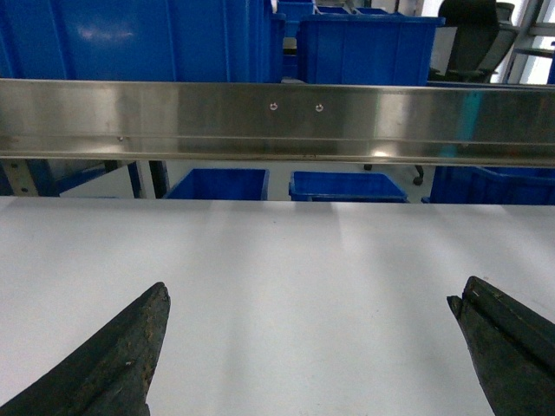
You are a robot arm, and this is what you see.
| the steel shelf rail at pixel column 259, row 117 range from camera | 440 millimeters |
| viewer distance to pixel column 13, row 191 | 660 millimeters |
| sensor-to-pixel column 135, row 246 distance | 446 millimeters |
